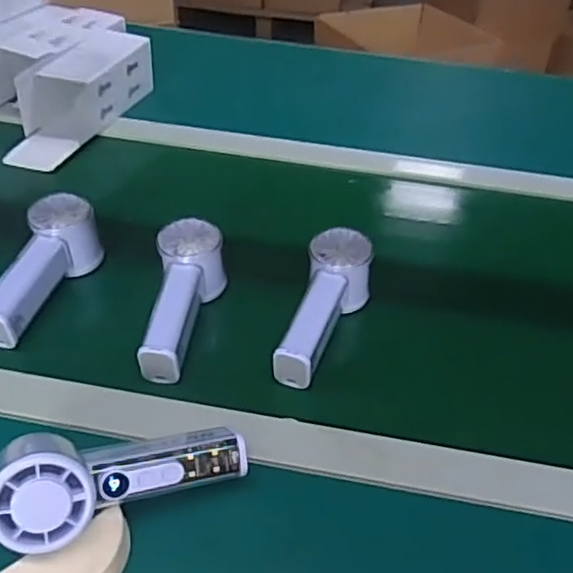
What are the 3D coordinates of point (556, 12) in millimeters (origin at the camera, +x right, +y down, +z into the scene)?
(975, -975, 2352)

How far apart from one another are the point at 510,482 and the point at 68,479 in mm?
300

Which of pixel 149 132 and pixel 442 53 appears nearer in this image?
pixel 149 132

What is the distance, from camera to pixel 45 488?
0.362 m

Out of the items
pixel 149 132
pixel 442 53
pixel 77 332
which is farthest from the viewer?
pixel 442 53

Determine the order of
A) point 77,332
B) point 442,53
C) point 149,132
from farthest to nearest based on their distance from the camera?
1. point 442,53
2. point 149,132
3. point 77,332

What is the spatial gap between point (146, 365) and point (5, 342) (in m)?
0.129

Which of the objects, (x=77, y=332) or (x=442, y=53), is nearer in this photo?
(x=77, y=332)

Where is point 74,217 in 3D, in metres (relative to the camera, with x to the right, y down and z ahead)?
(-0.191, -0.060, 0.597)

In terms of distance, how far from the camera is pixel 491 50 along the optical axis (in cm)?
193.6

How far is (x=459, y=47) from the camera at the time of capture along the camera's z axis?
1996mm

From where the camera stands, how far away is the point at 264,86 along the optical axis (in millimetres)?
988

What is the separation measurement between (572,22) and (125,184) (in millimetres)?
2061

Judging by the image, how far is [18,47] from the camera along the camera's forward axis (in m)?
0.831

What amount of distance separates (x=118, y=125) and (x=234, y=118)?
0.637 feet

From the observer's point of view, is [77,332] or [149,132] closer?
[77,332]

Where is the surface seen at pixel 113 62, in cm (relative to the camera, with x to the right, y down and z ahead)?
(-21.0, -26.9, 81.8)

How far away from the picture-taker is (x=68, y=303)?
1.999ft

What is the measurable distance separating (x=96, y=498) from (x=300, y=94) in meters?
0.770

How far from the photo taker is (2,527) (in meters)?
0.353

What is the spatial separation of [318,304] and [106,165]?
1.451 feet

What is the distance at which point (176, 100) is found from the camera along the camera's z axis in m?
0.935

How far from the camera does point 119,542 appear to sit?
1.255 ft
